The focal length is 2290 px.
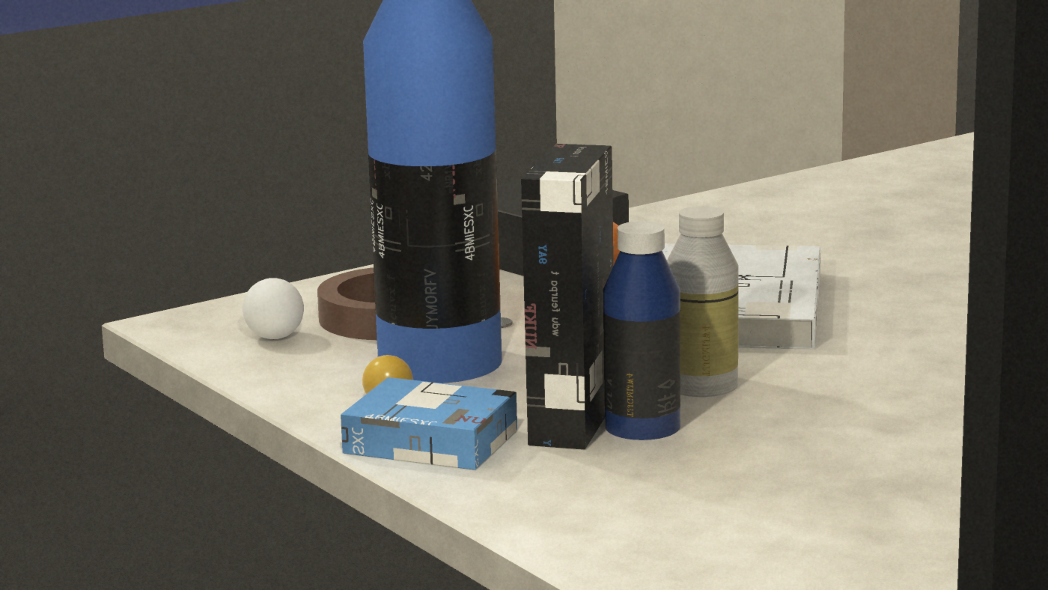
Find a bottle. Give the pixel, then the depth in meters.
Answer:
[641,338], 1.452 meters

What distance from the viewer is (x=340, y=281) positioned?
5.691 feet

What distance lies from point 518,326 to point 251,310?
0.647 ft

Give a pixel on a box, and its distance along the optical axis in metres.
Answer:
[566,291], 1.429 metres

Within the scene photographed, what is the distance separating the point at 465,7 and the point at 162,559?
1.520m

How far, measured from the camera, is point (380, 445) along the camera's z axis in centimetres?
145.1

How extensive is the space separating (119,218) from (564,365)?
10.134 feet

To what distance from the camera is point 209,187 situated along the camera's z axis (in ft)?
15.165

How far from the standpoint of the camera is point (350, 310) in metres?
1.674

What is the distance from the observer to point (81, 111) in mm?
5302

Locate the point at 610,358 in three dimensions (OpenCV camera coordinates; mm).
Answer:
(55, 41, 1468)

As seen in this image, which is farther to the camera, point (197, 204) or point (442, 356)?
point (197, 204)

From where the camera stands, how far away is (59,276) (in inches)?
160.02

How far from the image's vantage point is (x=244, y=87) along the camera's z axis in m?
5.495

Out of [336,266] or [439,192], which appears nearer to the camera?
[439,192]

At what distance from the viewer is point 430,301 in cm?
156.6

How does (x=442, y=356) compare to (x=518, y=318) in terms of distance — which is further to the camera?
(x=518, y=318)

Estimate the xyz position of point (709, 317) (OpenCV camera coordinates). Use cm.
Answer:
(12.4, 1.5, 152.8)

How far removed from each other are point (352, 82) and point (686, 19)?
7.070ft
